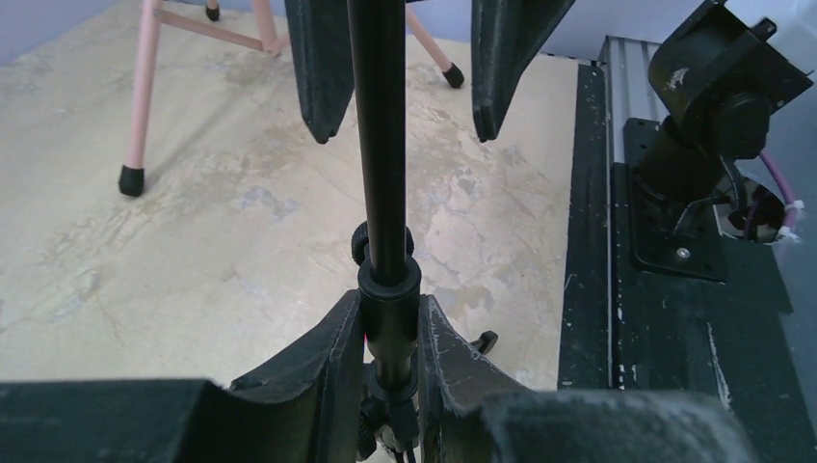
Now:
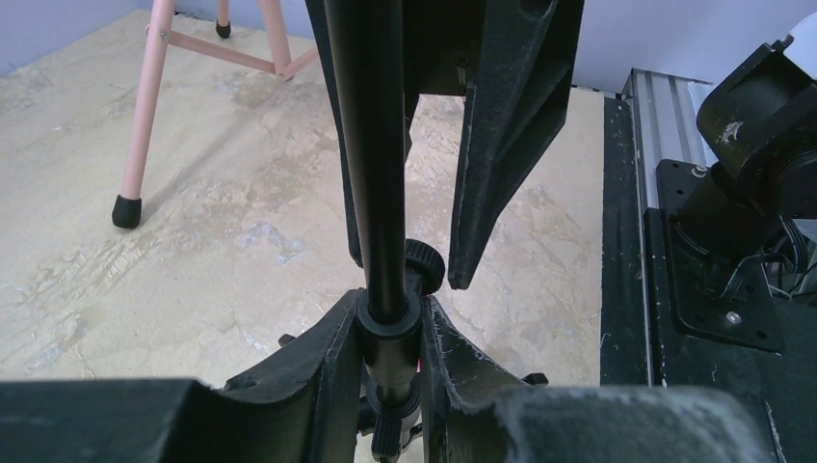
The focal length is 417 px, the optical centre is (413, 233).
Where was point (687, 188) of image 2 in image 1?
[650, 143]
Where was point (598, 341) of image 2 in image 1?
[563, 279]
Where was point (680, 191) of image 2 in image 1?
[644, 146]
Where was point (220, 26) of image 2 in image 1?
[209, 9]
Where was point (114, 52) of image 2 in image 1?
[109, 38]
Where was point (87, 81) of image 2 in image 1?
[85, 66]
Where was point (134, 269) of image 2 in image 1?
[141, 231]
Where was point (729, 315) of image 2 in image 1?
[680, 251]
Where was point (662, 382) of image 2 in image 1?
[618, 311]
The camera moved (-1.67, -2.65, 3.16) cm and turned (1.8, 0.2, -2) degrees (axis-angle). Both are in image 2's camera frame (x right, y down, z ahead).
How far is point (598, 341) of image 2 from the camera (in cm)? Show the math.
Match in image 1: (563, 279)
Lens distortion: small
Without the rotation = (563, 279) rotated by (-1.8, -0.2, 2) degrees = (560, 297)
Parallax in y = 297 - 341 = -44 px
Pixels from centre = 297 - 233 = 64 px
Depth = (focal length * move down - pixels from centre * move ahead) / parallax = (417 * (-2.65) - 64 * 3.16) / (-44) = (-1105.05 - 202.24) / (-44) = -1307.29 / (-44) = 29.7 cm
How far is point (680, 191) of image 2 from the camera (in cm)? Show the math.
Match in image 1: (644, 146)
Lens distortion: small
Without the rotation = (644, 146) rotated by (-1.8, -0.2, 2) degrees = (643, 168)
Parallax in x = 643 - 680 = -37 px
Pixels from centre = 643 - 413 = 230 px
Depth = (focal length * move right - pixels from centre * move ahead) / parallax = (417 * (-1.67) - 230 * 3.16) / (-37) = (-696.39 - 726.8) / (-37) = -1423.19 / (-37) = 38.5 cm
